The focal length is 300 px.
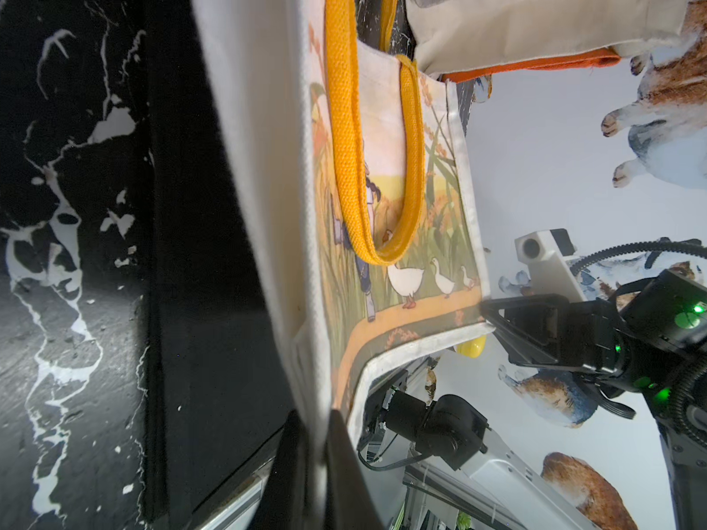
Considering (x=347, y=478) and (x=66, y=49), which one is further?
(x=66, y=49)

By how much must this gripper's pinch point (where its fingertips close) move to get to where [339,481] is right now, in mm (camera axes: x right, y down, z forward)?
(9, -4, -29)

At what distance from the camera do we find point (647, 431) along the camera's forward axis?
63.9 cm

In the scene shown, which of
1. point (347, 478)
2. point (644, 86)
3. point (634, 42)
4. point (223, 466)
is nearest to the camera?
point (347, 478)

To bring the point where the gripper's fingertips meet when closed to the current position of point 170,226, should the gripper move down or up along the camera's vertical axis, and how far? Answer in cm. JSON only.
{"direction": "up", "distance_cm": 6.8}

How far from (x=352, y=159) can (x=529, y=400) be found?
74.6cm

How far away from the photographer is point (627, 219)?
0.65 m

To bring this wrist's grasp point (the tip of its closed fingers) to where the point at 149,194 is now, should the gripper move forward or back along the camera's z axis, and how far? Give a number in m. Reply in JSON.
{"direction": "forward", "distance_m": 0.046}

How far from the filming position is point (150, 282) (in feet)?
0.49

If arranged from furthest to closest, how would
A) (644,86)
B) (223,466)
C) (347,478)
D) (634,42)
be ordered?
(644,86)
(634,42)
(223,466)
(347,478)

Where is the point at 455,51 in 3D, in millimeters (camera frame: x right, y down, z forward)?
(123, -248, 379)

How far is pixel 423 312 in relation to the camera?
0.27m

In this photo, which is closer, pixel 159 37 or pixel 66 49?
pixel 66 49

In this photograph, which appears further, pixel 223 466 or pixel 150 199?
pixel 223 466

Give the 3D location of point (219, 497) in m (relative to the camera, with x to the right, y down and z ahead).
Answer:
(-0.107, 0.173, 0.227)

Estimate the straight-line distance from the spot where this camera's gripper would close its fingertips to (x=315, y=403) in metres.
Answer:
0.02

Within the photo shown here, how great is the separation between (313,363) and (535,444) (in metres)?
0.83

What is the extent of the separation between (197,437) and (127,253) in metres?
0.13

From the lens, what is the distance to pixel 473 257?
341 millimetres

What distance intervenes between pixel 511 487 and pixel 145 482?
1.509 ft

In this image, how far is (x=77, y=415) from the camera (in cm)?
13.1

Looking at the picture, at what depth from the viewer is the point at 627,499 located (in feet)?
2.14

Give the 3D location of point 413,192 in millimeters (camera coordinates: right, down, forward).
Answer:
(50, -59, 265)

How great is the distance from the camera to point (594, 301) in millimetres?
321

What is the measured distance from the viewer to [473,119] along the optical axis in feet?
2.54

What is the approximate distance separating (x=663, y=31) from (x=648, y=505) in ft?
2.46

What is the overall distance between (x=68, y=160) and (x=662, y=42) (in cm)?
48.9
